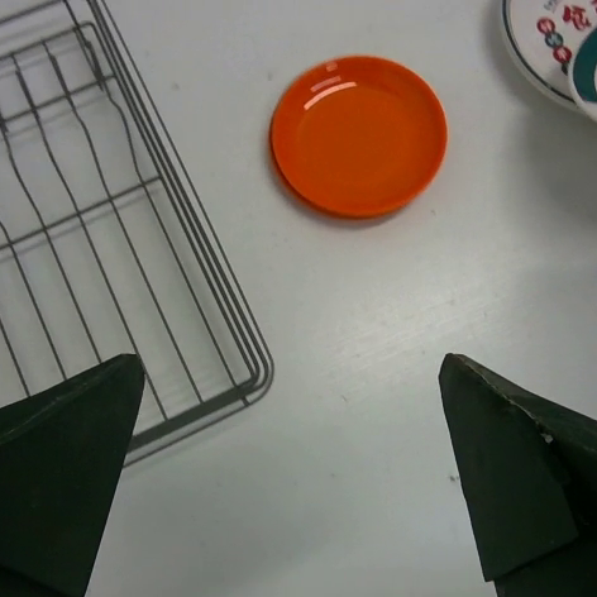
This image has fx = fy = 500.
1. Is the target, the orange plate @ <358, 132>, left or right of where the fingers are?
Right.
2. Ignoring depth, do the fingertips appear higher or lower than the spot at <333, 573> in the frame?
Higher.
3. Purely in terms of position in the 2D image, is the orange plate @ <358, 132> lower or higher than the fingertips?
Higher.
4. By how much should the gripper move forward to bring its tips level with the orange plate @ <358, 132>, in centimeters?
Roughly 32.2 cm.
